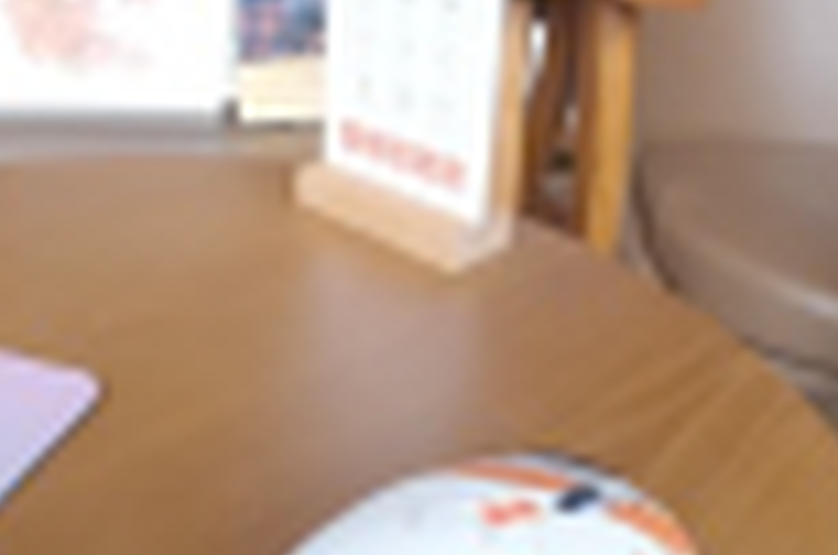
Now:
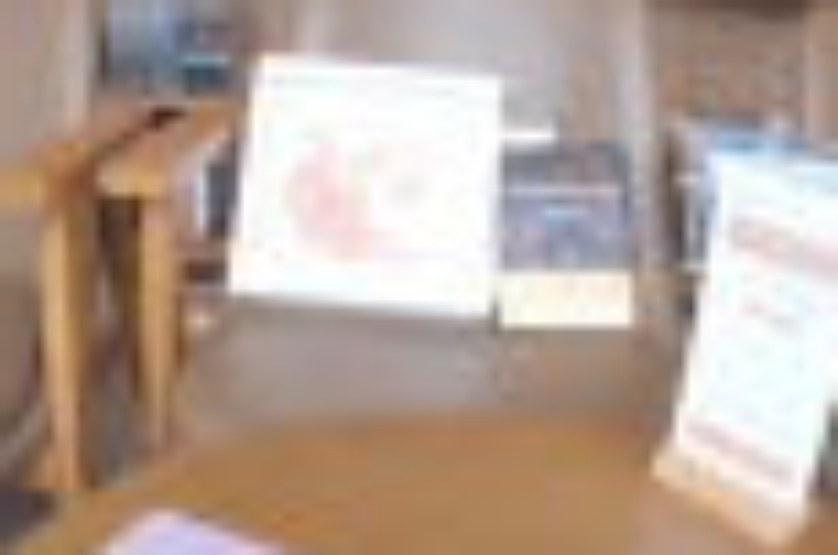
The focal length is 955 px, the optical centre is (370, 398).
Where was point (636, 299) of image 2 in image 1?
hidden
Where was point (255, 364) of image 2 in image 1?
out of view
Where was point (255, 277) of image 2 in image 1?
out of view
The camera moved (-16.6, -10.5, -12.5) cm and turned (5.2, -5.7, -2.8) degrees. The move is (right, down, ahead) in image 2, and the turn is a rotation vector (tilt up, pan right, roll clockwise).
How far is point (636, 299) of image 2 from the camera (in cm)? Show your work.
Match in image 1: hidden, so can't triangulate
Depth ≈ 103.2 cm
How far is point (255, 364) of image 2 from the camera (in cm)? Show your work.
Match in image 1: out of view, so can't triangulate
Depth ≈ 91.9 cm
